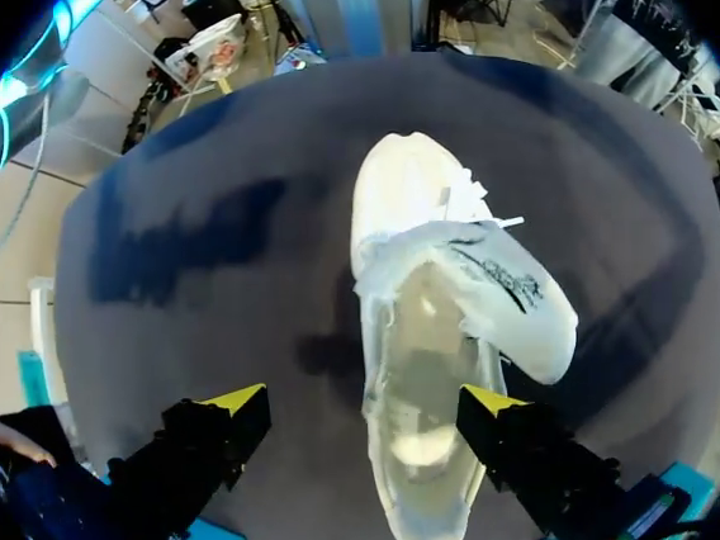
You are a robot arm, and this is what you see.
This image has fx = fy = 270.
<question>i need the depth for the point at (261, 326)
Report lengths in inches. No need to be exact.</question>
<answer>9 inches</answer>
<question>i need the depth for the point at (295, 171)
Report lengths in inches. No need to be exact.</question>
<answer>10 inches</answer>
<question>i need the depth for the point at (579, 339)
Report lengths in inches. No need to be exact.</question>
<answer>7 inches</answer>
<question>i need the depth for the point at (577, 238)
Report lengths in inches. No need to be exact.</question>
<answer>8 inches</answer>
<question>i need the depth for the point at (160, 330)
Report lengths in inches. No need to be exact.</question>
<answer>10 inches</answer>
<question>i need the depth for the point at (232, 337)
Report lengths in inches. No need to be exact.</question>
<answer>9 inches</answer>
